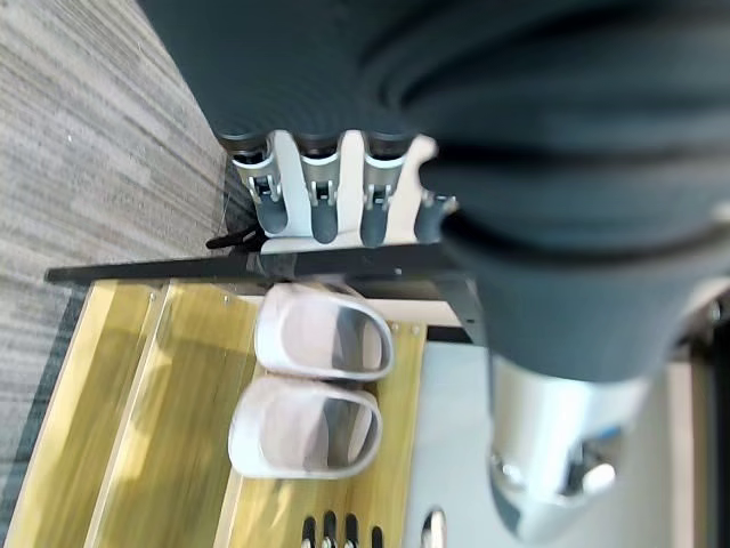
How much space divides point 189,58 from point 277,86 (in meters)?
0.016

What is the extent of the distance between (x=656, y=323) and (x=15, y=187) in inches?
27.93

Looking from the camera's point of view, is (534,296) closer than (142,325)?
Yes

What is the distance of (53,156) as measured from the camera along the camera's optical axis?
0.523m

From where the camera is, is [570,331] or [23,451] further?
[23,451]

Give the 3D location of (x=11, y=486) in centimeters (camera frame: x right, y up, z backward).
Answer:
(-51.1, -27.0, -49.0)

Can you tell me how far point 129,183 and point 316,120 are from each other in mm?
703

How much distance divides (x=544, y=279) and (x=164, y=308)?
42.9 cm

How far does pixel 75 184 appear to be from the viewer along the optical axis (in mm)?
549

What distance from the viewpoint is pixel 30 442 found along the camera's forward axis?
20.04 inches

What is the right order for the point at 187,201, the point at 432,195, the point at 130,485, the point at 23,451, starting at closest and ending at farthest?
1. the point at 432,195
2. the point at 130,485
3. the point at 23,451
4. the point at 187,201

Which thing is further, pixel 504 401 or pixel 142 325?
pixel 142 325

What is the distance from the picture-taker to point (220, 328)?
0.464m

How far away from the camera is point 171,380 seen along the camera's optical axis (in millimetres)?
412

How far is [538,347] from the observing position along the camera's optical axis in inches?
3.02

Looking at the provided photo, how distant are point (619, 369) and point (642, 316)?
1.5 centimetres

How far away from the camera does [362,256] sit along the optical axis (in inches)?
10.35

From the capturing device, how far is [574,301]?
6.5cm

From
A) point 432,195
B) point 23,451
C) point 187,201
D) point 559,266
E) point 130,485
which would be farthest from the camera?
point 187,201

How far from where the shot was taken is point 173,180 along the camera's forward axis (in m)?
0.690

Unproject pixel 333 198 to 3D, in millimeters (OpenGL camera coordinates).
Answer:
(-17, 44, -157)

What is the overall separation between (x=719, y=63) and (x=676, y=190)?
17 mm

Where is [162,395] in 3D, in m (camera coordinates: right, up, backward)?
(-0.238, -0.113, -0.403)
